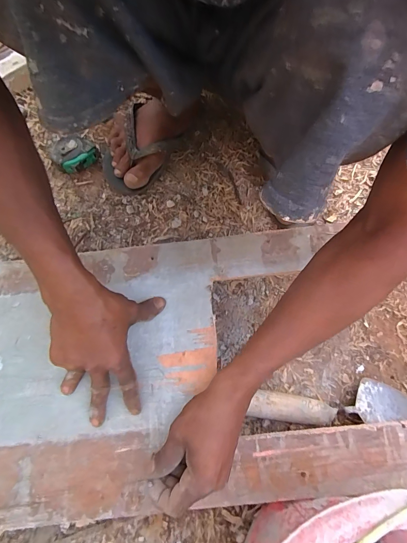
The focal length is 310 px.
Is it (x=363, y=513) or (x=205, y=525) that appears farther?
(x=205, y=525)

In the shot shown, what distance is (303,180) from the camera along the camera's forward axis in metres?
0.185

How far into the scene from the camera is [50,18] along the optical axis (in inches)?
6.62

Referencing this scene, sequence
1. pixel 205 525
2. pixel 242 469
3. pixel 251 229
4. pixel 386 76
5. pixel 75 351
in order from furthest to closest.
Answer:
pixel 251 229
pixel 205 525
pixel 242 469
pixel 75 351
pixel 386 76

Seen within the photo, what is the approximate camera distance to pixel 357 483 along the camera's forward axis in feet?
1.126

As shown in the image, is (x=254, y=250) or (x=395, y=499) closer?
(x=395, y=499)

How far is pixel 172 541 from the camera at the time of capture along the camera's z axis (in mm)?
394

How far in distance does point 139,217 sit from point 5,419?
1.021 ft

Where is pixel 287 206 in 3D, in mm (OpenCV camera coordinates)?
(56, -44, 200)

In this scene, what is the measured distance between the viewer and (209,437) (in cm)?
29.7

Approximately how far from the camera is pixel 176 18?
0.232 m

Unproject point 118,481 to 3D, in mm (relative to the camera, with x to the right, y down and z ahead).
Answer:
(-94, 231, 362)

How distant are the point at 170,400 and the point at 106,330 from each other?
0.123 meters

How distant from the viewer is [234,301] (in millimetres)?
470

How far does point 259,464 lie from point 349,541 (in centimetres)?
13.0

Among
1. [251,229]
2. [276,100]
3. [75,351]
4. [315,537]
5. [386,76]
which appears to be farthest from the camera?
[251,229]

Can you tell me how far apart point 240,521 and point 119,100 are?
0.486 metres

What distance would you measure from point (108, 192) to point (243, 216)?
228 mm

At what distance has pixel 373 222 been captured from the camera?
0.821 ft

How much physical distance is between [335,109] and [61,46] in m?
0.170

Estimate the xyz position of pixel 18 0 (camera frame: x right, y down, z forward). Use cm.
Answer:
(-9.9, -14.6, 15.9)

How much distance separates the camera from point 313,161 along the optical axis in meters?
0.176

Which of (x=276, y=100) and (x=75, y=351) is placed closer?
(x=276, y=100)
